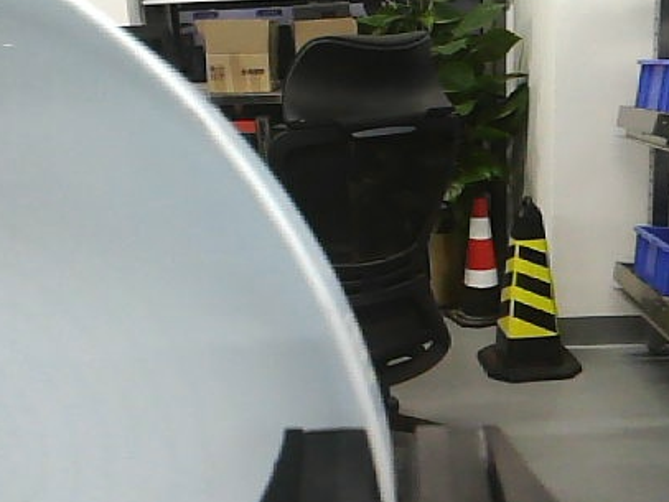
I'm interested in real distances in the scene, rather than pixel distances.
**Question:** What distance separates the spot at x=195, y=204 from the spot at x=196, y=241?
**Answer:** About 6mm apart.

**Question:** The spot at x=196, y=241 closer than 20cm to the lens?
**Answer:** yes

